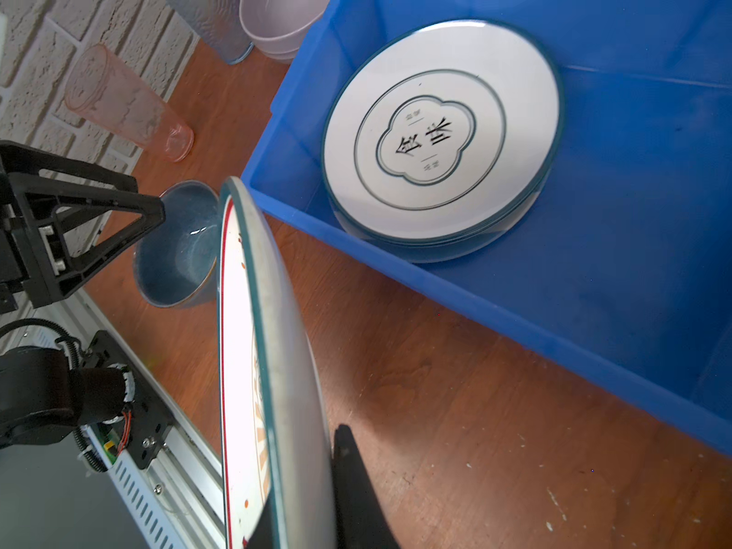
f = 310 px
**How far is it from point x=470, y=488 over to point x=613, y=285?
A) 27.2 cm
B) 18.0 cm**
B)

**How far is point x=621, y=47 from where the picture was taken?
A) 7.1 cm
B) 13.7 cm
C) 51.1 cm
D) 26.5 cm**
D)

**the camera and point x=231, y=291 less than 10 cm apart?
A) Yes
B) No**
B)

